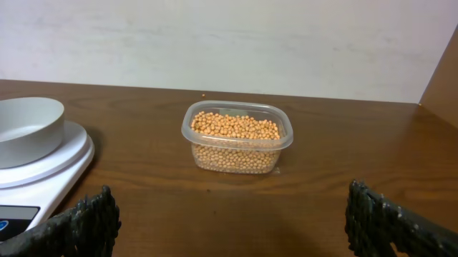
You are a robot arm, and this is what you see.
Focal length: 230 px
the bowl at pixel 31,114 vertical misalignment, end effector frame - down by 5 cm
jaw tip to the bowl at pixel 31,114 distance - 38 cm
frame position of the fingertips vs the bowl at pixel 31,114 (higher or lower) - lower
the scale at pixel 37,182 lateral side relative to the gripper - left
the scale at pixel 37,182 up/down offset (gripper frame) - down by 11 cm
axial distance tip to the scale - 16 cm
